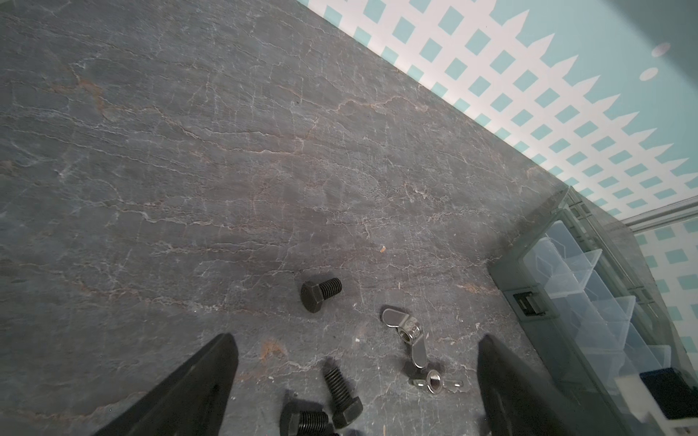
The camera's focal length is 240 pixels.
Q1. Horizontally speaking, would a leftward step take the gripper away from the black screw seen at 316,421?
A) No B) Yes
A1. A

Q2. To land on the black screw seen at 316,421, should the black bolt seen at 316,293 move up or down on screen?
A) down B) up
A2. A

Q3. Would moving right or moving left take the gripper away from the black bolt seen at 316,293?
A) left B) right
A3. B

